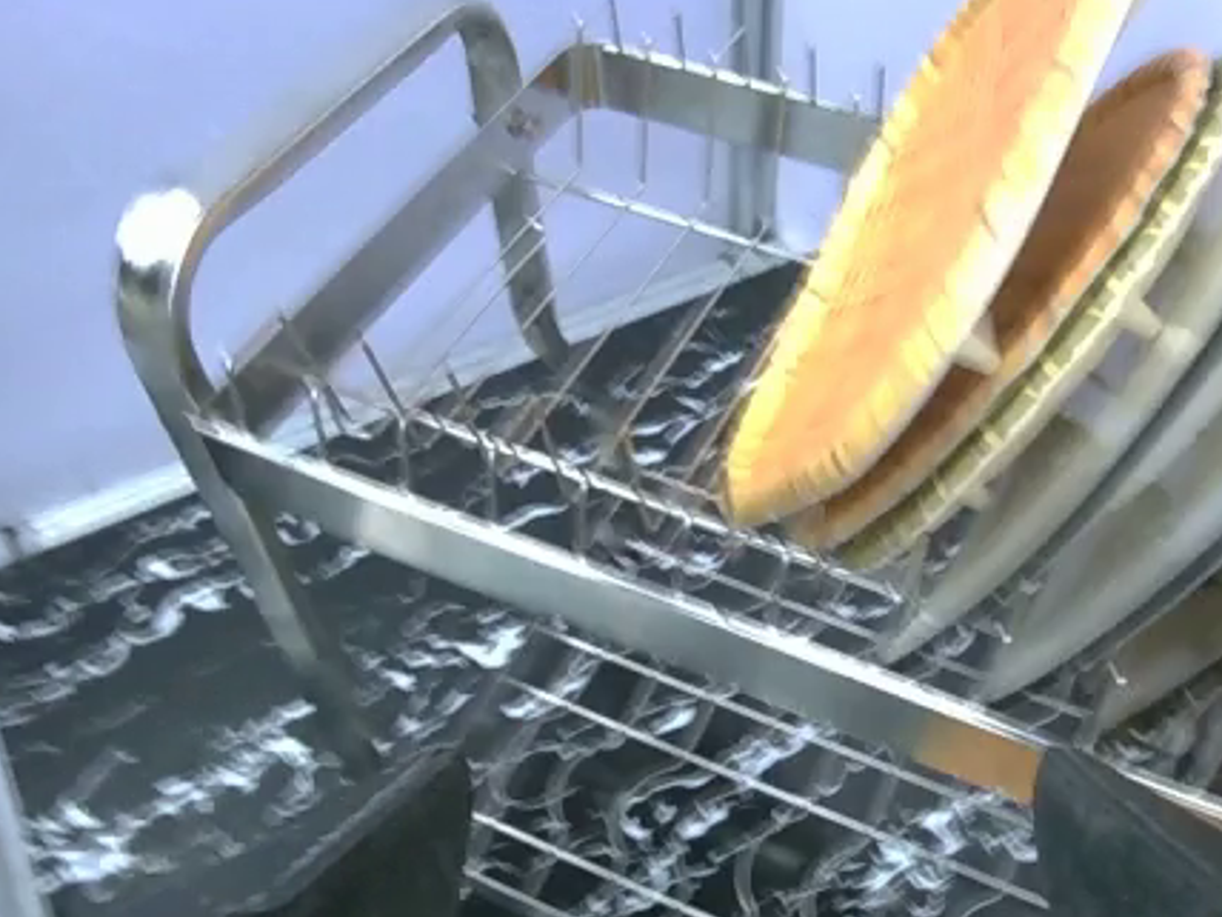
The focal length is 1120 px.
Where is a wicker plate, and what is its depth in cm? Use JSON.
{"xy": [1134, 129], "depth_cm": 28.1}
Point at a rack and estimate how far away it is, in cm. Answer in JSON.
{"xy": [766, 641], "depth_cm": 29.8}
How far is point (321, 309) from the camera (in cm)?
37.8
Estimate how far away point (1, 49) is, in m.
0.620
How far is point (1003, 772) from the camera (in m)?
0.298
